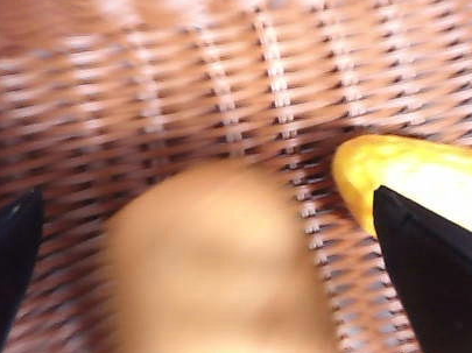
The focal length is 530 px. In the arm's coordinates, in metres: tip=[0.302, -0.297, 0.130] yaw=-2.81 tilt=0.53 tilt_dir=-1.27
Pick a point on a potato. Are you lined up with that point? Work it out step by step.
Potato: at (219, 286)
Going straight down, the gripper lands at: (209, 204)
Offset right in the image ≈ 0.002 m
Offset up in the image ≈ -0.020 m
Image right, in the arm's axes = (cos(yaw), sin(yaw)) = (cos(-2.81), sin(-2.81)) = (-0.946, -0.326)
Image up, in the arm's axes = (-sin(yaw), cos(yaw)) = (0.326, -0.946)
Move = offset right * image right + offset up * image up = 0.002 * (-0.946, -0.326) + (-0.020) * (0.326, -0.946) = (-0.008, 0.018) m
New position = tip + move = (0.302, -0.297) + (-0.008, 0.018) = (0.294, -0.279) m
Distance to move = sqrt((-0.008)^2 + 0.018^2) = 0.01970 m
Lined up (within 0.02 m)? 0.01970 < 0.02, so yes
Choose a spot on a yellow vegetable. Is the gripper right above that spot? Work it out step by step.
Yellow vegetable: at (458, 191)
Going straight down, the gripper lands at: (209, 204)
Offset right in the image ≈ 0.077 m
Offset up in the image ≈ 0.003 m
Image right, in the arm's axes = (cos(yaw), sin(yaw)) = (cos(-2.81), sin(-2.81)) = (-0.946, -0.326)
Image up, in the arm's axes = (-sin(yaw), cos(yaw)) = (0.326, -0.946)
Move = offset right * image right + offset up * image up = 0.077 * (-0.946, -0.326) + 0.003 * (0.326, -0.946) = (-0.072, -0.028) m
New position = tip + move = (0.302, -0.297) + (-0.072, -0.028) = (0.230, -0.325) m
Distance to move = sqrt((-0.072)^2 + (-0.028)^2) = 0.077 m
Lined up (within 0.02 m)? 0.077 >= 0.02, so no
